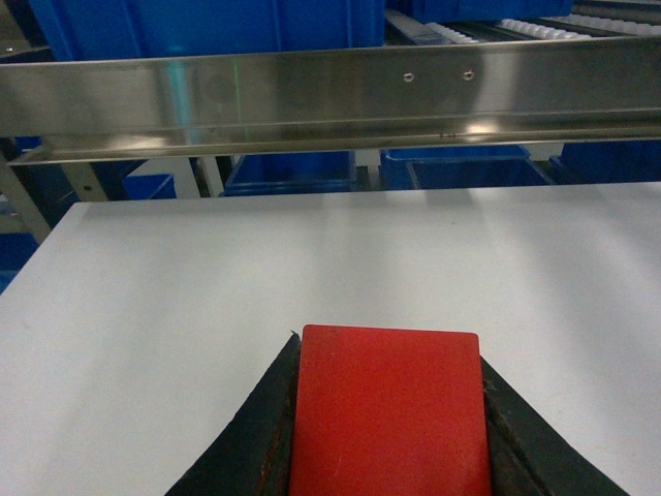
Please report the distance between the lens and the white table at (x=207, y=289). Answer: 419 millimetres
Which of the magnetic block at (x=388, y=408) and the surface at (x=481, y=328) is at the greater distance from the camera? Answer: the surface at (x=481, y=328)
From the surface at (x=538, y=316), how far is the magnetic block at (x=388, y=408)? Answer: 351 millimetres
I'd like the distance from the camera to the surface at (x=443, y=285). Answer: 411 millimetres
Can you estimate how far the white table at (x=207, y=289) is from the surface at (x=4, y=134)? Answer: 276 millimetres
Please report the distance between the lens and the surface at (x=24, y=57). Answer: 454 millimetres
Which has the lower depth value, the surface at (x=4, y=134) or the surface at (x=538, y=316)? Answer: the surface at (x=538, y=316)
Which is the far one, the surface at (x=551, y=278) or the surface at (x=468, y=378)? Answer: the surface at (x=551, y=278)
